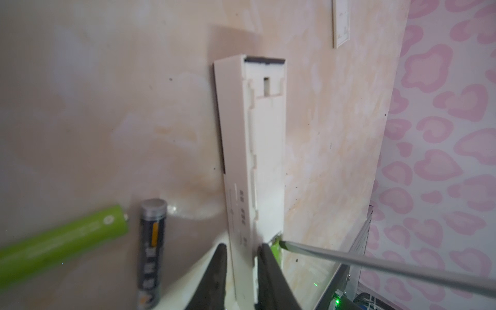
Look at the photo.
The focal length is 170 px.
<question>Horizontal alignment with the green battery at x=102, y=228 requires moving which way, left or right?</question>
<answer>left</answer>
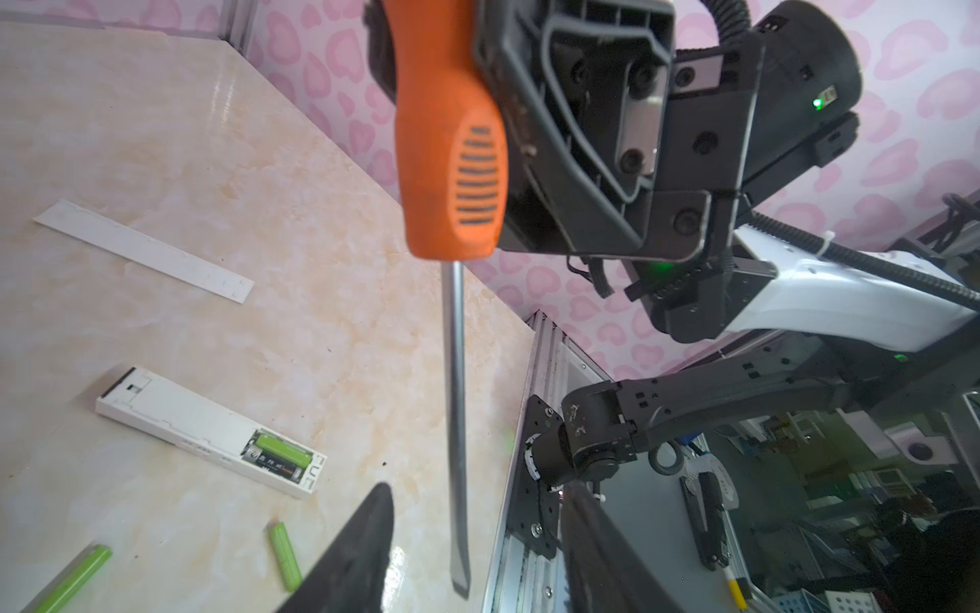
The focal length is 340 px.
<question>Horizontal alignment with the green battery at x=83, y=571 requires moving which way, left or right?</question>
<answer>left</answer>
